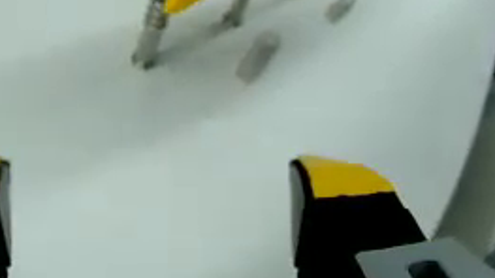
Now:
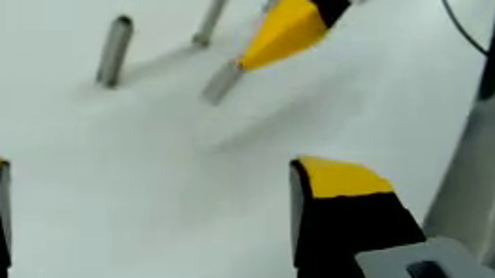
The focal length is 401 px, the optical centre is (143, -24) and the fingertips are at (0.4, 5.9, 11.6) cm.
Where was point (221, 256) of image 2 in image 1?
[227, 250]
